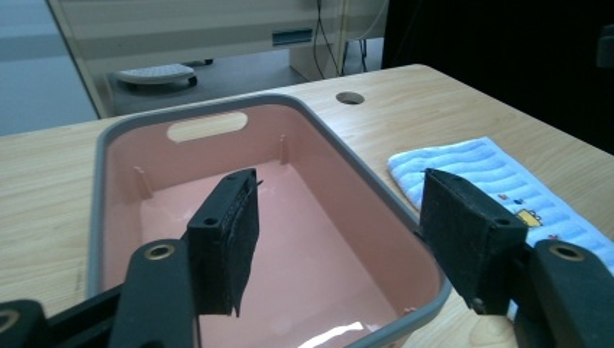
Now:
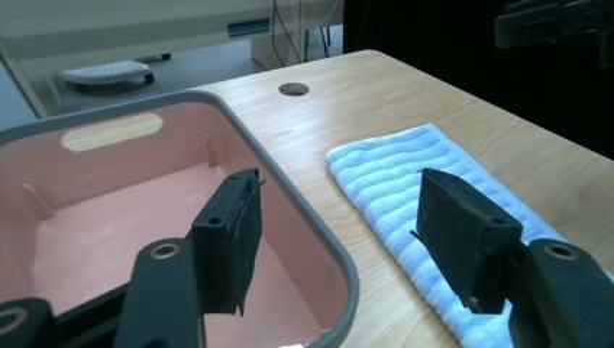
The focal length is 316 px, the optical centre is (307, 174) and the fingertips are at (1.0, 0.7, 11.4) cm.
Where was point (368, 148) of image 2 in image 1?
[427, 156]
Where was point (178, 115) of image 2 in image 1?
[262, 115]
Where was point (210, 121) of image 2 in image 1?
[289, 122]
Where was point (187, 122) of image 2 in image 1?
[268, 122]
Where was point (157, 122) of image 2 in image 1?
[243, 120]
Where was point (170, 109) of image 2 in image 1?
[255, 109]
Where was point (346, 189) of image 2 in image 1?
[409, 192]
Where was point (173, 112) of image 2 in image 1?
[257, 112]
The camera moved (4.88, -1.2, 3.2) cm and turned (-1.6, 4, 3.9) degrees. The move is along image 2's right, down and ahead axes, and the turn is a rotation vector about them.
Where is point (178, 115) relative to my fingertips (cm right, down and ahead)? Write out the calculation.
In image 1: (262, 115)
Lens distortion: small
Without the rotation = (262, 115) rotated by (1.6, -4, -3.9) degrees = (235, 109)
Shift in x = 235 - 178 = 57 px
Pixels from centre = 235 - 307 = -72 px
Depth = (focal length × move right - pixels from centre × move ahead) / shift = (316 × 4.88 - (-72) × 3.2) / 57 = (1542.08 - (-230.4)) / 57 = 1772.48 / 57 = 31.1 cm
Right of the camera = (x - centre x) × depth / focal length = (178 - 307) × 31.1 / 316 = -12.7 cm
Down from the camera = (y - centre y) × depth / focal length = (115 - 174) × 31.1 / 316 = -5.8 cm
From the fingertips = (right, down, depth) - fingertips = (-12.7, -5.8, 31.1) - (1.0, 0.7, 11.4) = (-13.7, -6.5, 19.7) cm
If I closed now, would that point be between the fingertips? no
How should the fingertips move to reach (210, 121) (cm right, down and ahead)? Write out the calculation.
In image 1: (289, 122)
Lens distortion: small
Without the rotation = (289, 122) rotated by (1.6, -4, -3.9) degrees = (263, 115)
Shift in x = 263 - 210 = 53 px
Pixels from centre = 263 - 307 = -44 px
Depth = (focal length × move right - pixels from centre × move ahead) / shift = (316 × 4.88 - (-44) × 3.2) / 53 = (1542.08 - (-140.8)) / 53 = 1682.88 / 53 = 31.8 cm
Right of the camera = (x - centre x) × depth / focal length = (210 - 307) × 31.8 / 316 = -9.8 cm
Down from the camera = (y - centre y) × depth / focal length = (121 - 174) × 31.8 / 316 = -5.3 cm
From the fingertips = (right, down, depth) - fingertips = (-9.8, -5.3, 31.8) - (1.0, 0.7, 11.4) = (-10.8, -6.0, 20.4) cm
If I closed now, would that point be between the fingertips? no
